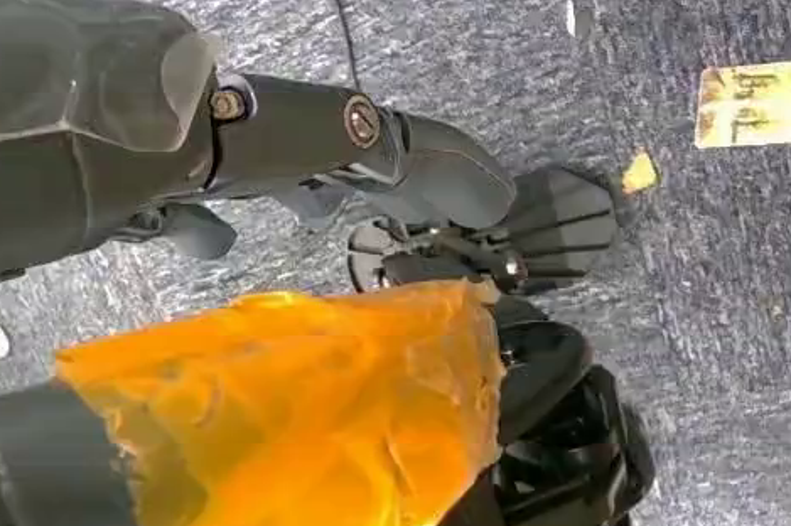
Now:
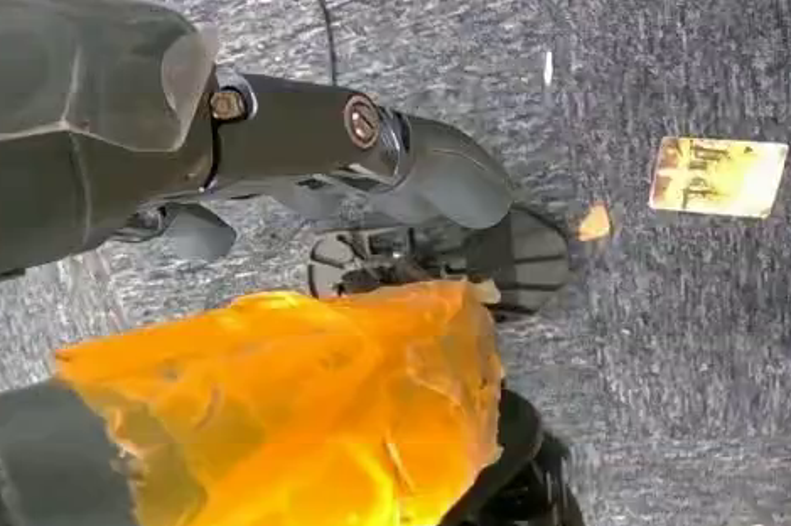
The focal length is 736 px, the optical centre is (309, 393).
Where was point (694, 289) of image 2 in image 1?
[756, 227]
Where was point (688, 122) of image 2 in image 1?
[728, 50]
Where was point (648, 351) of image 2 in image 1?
[713, 301]
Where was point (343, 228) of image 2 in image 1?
[378, 214]
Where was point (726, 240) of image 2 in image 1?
[785, 170]
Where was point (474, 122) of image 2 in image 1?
[500, 86]
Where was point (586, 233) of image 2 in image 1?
[631, 184]
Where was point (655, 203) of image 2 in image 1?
[702, 142]
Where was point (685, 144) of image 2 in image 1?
[727, 74]
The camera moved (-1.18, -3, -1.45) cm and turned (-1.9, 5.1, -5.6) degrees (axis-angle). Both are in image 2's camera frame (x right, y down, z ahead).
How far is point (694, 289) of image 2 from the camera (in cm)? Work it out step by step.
In image 1: (756, 227)
Lens distortion: small
With the camera's turn undone = (756, 227) rotated by (1.9, -5.1, 5.6) degrees = (688, 250)
Shift in y = 250 - 289 = -39 px
Pixels from centre = 250 - 393 = -143 px
Depth = (focal length * move down - pixels from centre * move ahead) / shift = (736 * (-3) - (-143) * (-1.45)) / (-39) = (-2208 - 207.35) / (-39) = -2415.35 / (-39) = 61.9 cm
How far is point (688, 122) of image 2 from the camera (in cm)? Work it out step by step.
In image 1: (728, 50)
Lens distortion: small
With the camera's turn undone = (728, 50) rotated by (1.9, -5.1, 5.6) degrees = (682, 75)
Shift in y = 75 - 122 = -47 px
Pixels from centre = 75 - 393 = -318 px
Depth = (focal length * move down - pixels from centre * move ahead) / shift = (736 * (-3) - (-318) * (-1.45)) / (-47) = (-2208 - 461.1) / (-47) = -2669.1 / (-47) = 56.8 cm
